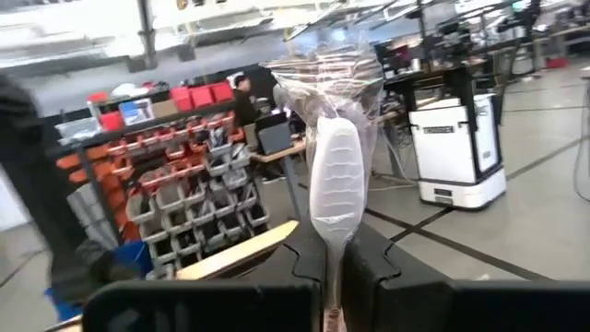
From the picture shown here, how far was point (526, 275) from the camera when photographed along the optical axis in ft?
4.789

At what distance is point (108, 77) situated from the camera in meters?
4.071

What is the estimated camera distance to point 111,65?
4.064 meters

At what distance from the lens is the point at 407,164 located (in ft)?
9.478

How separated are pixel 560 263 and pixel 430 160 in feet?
3.413

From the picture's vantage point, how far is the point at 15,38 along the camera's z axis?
11.683 ft

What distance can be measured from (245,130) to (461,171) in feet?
5.253

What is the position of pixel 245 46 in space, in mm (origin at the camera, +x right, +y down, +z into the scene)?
(-799, -1903, 4695)

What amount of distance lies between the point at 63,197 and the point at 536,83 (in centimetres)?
605.8

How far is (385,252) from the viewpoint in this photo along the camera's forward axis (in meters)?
0.069

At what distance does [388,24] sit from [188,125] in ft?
13.868

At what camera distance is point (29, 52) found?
362.8 centimetres

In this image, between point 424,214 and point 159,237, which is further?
point 424,214

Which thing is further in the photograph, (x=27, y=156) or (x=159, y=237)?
(x=159, y=237)

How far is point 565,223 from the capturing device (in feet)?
5.780

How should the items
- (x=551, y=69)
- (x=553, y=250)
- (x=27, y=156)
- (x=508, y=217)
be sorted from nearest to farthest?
(x=27, y=156), (x=553, y=250), (x=508, y=217), (x=551, y=69)

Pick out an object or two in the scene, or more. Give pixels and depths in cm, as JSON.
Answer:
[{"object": "wrapped toothbrush", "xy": [336, 184], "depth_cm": 8.1}]

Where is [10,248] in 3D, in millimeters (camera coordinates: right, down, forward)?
(-3698, 1055, 3823)
